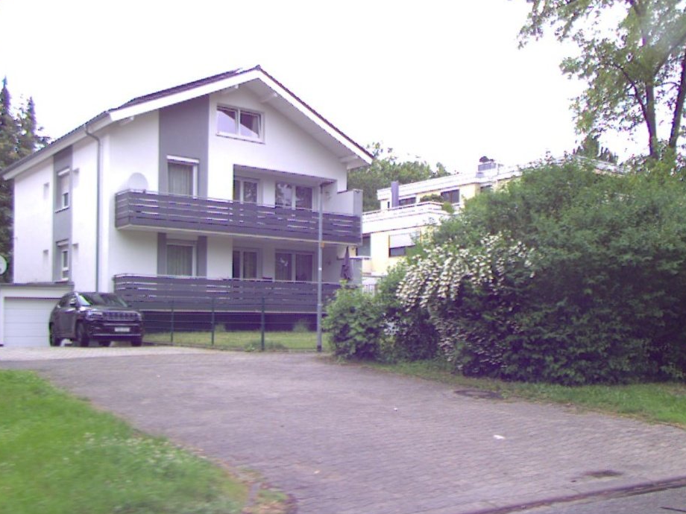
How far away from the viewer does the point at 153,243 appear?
86.6ft

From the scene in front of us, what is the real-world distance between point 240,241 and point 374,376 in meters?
18.0

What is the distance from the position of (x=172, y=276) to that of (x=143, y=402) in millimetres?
17602

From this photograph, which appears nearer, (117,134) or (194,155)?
(117,134)

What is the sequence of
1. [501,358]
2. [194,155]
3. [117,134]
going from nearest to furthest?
[501,358]
[117,134]
[194,155]

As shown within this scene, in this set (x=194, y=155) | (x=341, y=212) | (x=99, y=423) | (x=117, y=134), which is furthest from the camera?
(x=341, y=212)

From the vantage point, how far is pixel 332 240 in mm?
31570

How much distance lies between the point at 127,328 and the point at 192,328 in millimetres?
2761

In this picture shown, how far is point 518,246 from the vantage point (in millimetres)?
12838

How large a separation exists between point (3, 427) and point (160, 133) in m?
20.5

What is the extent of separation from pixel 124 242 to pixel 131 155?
3007 mm

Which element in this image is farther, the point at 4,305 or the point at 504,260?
the point at 4,305

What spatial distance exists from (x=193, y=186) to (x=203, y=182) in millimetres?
416

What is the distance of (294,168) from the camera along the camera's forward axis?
31.0 meters

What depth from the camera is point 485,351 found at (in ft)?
44.6

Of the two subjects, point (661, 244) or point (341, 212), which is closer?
point (661, 244)

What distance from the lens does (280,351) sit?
15807 millimetres

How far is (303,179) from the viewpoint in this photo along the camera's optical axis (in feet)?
106

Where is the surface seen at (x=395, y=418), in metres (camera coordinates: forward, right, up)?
(9.20, 0.66, -1.96)

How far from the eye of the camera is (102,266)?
25252mm

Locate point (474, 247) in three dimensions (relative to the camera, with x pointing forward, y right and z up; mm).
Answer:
(13300, 2367, 149)

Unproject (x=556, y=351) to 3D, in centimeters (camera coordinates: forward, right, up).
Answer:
(1277, 371, -159)

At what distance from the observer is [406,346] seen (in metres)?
16.1
